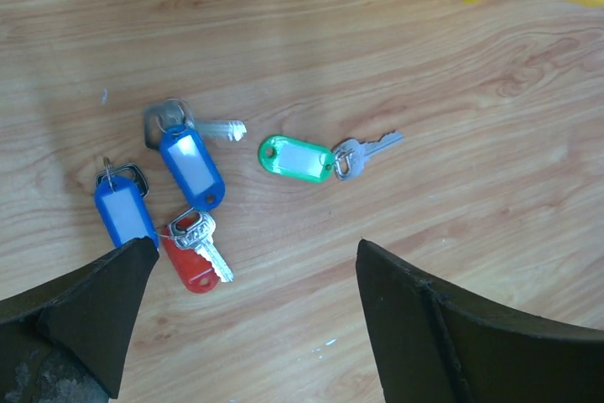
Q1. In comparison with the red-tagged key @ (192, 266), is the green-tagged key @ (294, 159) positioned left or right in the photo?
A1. right

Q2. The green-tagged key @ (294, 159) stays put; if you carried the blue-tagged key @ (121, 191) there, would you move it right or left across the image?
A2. right

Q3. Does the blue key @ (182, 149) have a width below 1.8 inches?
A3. yes

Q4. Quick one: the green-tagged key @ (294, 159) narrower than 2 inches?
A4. yes

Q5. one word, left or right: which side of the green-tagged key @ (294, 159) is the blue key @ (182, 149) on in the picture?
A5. left

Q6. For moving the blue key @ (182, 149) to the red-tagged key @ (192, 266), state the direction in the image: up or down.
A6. down

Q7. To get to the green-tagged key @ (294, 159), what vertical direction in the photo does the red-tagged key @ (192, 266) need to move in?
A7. up

